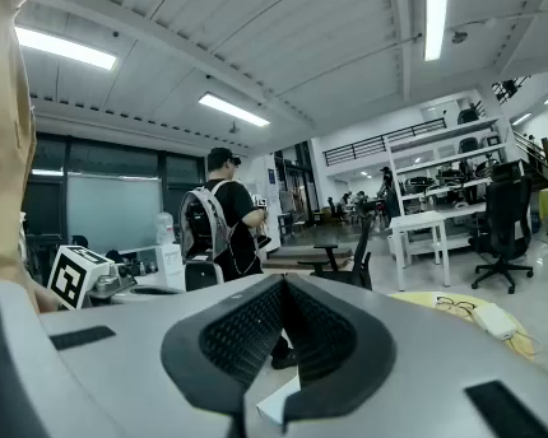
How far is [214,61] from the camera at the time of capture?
167.5cm

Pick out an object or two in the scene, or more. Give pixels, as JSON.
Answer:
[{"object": "folder", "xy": [274, 411]}]

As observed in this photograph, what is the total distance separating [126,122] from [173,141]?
0.913 m

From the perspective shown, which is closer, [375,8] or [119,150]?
[375,8]

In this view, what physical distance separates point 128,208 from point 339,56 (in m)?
4.062

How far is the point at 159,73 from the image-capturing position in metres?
1.749

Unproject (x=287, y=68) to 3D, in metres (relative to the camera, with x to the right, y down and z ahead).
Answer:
(0.154, -1.958, 2.019)

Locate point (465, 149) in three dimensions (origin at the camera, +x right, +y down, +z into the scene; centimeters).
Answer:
(290.4, -89.6, 199.0)

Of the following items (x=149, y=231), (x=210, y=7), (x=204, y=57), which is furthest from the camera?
(x=149, y=231)

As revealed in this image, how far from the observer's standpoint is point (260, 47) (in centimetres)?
162.6

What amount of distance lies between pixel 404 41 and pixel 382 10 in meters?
0.430

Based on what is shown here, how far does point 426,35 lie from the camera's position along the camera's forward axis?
0.993 metres

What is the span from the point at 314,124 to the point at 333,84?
4.328 ft

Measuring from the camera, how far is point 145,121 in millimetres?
2718

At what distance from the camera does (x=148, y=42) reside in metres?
1.110

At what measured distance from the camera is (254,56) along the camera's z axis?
1756 millimetres

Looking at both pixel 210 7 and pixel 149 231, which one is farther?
pixel 149 231

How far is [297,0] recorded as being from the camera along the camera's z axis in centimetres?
103.0
